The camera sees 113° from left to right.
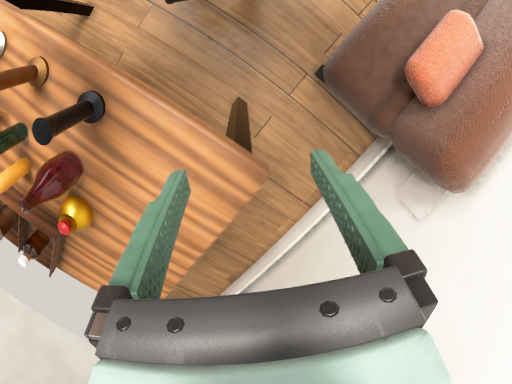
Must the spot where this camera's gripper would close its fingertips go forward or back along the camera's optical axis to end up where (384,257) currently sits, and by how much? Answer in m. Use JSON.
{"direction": "back", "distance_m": 0.091}

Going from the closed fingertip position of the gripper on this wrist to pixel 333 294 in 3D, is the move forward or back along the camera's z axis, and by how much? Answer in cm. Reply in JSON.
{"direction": "back", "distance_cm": 11.0}

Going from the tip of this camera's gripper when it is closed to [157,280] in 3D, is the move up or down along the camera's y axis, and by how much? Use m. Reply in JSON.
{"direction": "down", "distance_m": 0.049}

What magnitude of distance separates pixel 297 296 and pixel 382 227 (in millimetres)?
50

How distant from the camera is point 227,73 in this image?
1.055 meters

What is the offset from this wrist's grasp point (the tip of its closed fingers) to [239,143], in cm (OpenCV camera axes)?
(-3.2, -9.4, 40.1)

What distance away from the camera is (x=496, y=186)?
0.592 metres

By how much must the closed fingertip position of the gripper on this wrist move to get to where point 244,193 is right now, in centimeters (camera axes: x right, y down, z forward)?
(-1.7, 1.6, 31.8)

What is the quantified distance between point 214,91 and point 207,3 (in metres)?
0.408

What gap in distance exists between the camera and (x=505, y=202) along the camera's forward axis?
0.542 meters

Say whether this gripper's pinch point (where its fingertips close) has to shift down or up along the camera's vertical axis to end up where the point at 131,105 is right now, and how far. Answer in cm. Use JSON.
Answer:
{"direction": "up", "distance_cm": 13.3}

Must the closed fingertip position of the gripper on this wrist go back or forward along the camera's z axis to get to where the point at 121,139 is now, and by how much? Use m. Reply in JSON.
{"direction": "forward", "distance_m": 0.249}

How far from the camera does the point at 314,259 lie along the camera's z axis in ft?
4.055

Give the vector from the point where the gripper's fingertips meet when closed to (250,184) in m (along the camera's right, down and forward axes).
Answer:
(-0.005, 0.000, 0.309)

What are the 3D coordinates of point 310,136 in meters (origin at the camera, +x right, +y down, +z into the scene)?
(0.266, -0.270, 1.223)

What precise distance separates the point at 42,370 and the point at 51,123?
313.0cm

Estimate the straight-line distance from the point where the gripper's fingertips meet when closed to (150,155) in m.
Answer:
0.330

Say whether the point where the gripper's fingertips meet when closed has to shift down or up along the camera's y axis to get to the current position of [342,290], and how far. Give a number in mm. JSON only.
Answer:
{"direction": "down", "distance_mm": 38}

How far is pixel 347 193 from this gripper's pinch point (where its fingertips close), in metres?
0.073

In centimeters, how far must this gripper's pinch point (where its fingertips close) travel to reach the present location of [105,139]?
37.5
